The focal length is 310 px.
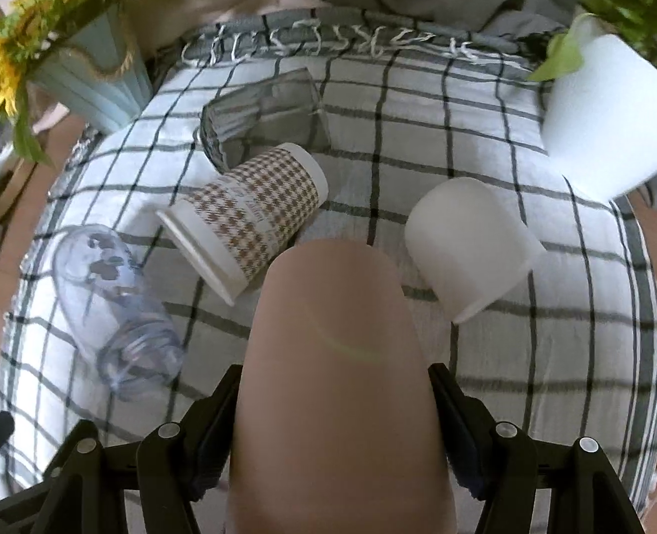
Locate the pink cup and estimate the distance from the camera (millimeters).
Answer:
(340, 410), 74 millimeters

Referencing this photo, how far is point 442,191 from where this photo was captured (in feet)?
0.508

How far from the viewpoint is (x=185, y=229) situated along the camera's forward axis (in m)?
0.143

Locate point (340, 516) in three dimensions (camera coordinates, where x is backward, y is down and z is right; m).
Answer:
(-0.058, 0.061, 0.003)

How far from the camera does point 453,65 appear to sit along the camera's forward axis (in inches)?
10.93

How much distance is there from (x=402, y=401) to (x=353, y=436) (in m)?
0.018

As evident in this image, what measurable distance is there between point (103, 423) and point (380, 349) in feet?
0.780

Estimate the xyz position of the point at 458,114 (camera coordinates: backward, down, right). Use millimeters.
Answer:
(-251, -149, 123)

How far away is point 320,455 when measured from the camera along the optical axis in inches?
2.66

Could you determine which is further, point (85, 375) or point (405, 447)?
point (85, 375)

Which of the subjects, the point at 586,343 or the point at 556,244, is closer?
the point at 586,343

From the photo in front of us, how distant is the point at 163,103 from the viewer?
31.2cm

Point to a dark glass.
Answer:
(265,113)

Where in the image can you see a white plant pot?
(620, 115)

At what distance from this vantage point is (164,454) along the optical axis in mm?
59

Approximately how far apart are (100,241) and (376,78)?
295 millimetres

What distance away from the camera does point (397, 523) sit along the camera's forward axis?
0.057 metres

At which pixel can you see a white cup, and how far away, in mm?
[470,245], 139 mm

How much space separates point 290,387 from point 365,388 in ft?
0.069

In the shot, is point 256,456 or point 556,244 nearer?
point 256,456

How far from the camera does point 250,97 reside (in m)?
0.211
